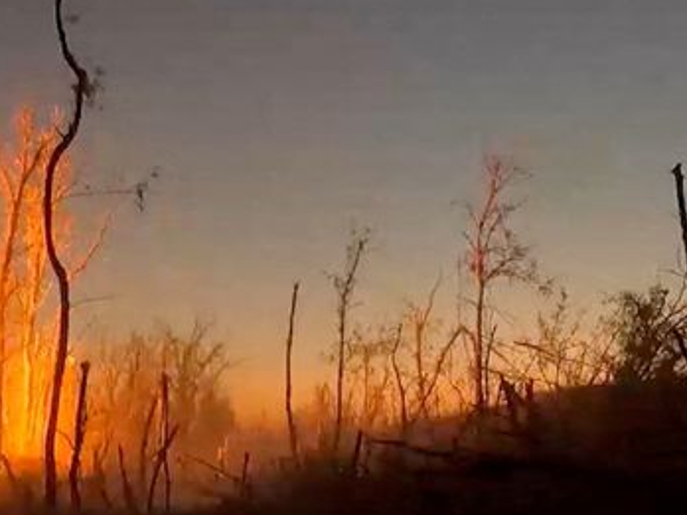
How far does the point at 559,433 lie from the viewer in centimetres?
640

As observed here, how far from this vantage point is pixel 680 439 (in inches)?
207

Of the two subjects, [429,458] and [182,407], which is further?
[182,407]

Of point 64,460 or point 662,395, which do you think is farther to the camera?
point 64,460

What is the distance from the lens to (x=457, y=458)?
5029 mm

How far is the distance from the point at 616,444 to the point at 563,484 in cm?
74

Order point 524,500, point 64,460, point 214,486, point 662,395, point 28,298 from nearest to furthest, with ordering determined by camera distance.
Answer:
point 524,500 < point 662,395 < point 214,486 < point 64,460 < point 28,298

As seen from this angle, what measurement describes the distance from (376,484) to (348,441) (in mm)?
7306

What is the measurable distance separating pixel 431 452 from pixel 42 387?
852 inches

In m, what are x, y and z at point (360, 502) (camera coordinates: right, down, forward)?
(0.08, 1.13, 5.83)

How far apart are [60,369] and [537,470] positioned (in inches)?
433

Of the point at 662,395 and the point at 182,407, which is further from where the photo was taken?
the point at 182,407

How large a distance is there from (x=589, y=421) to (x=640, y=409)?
0.97 feet

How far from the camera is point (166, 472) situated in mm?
9504

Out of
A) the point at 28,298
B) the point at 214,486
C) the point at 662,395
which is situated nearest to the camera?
the point at 662,395

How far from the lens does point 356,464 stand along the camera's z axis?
22.6ft

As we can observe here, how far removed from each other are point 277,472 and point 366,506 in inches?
88.7

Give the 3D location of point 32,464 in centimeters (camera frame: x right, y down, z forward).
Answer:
(-577, 385, 2370)

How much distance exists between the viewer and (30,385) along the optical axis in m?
24.9

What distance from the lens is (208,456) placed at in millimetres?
12034

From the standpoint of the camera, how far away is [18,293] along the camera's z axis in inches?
991

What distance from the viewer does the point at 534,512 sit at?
196 inches

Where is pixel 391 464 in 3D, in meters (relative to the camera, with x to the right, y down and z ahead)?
(0.23, 0.97, 5.96)
